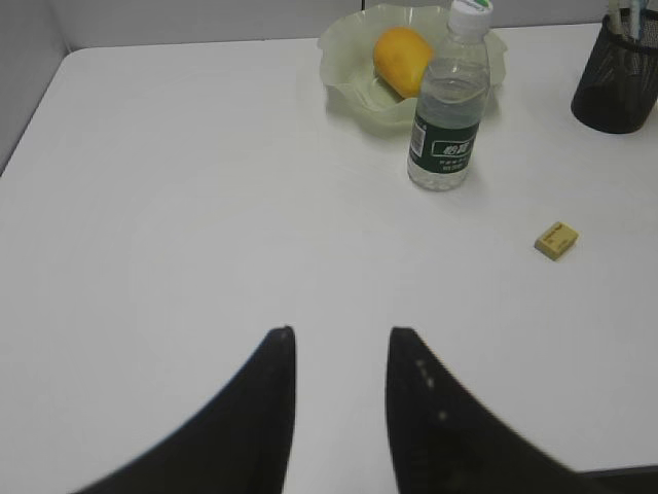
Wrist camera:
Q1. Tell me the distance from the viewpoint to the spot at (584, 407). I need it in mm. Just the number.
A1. 352

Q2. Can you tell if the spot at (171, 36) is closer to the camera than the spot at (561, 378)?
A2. No

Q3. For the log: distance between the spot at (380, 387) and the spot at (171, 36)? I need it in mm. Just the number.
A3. 537

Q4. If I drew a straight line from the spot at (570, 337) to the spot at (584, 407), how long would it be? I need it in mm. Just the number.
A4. 54

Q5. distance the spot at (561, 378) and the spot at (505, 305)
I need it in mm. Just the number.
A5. 67

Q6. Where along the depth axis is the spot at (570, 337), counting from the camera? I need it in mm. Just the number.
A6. 387

